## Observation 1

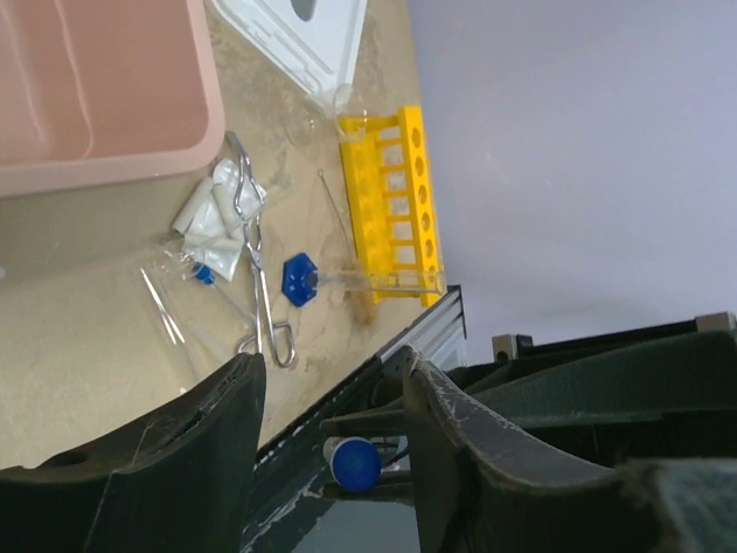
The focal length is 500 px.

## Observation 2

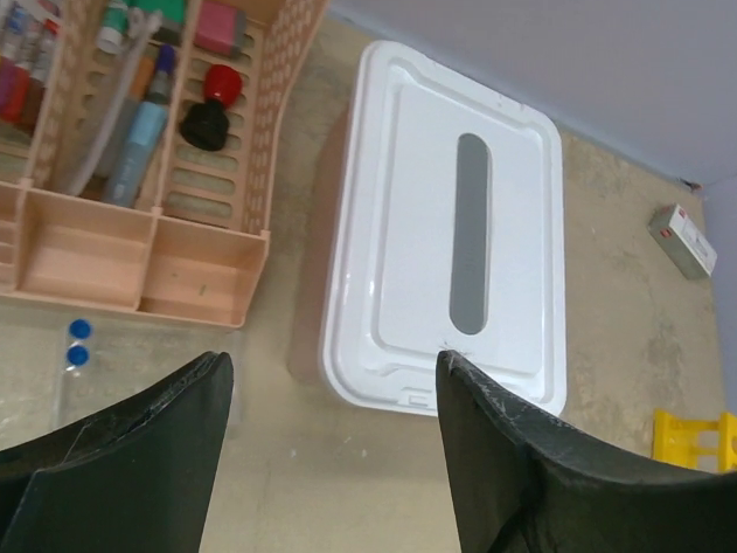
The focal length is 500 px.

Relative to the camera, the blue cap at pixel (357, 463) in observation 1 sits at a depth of 13.5 centimetres.
